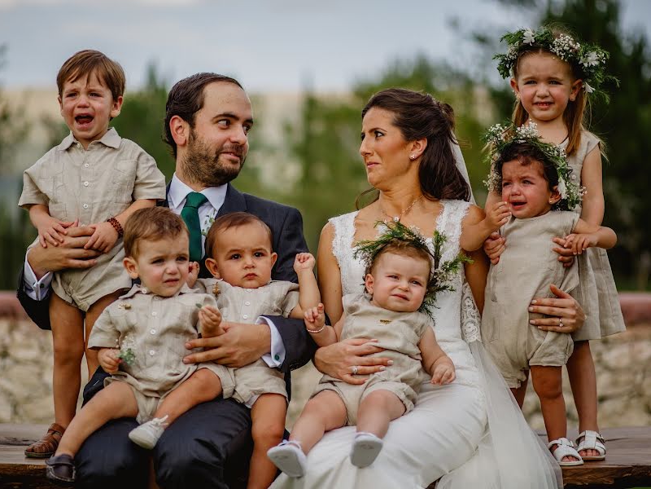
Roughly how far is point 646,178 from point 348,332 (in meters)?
12.7

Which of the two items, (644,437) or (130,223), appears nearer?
(130,223)

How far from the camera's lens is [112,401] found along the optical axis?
3646 mm

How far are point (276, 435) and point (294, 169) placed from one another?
26524 millimetres

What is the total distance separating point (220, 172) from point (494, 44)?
15160mm

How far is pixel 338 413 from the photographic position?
12.5 feet

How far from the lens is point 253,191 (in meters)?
28.0

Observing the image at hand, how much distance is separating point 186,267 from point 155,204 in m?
0.60

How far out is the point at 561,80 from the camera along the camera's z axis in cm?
456

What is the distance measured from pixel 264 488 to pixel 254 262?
1082mm

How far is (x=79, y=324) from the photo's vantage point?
4295 millimetres

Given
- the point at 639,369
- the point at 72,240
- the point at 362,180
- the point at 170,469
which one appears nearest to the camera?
the point at 170,469

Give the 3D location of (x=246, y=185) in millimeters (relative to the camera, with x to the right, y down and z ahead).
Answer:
(-2608, -1939, 27286)

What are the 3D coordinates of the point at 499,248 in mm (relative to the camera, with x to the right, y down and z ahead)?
(896, 19, 4306)

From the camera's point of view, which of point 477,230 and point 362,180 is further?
point 362,180

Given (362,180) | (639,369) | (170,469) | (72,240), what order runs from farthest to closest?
1. (362,180)
2. (639,369)
3. (72,240)
4. (170,469)

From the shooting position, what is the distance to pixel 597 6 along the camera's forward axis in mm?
16111

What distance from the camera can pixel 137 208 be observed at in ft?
13.8

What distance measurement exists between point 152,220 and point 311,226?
910 inches

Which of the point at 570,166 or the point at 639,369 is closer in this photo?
the point at 570,166

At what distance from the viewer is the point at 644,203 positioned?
15214 millimetres

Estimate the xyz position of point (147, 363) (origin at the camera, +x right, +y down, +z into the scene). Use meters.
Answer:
(-0.81, 0.54, 3.76)

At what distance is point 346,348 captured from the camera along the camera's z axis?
3930 millimetres
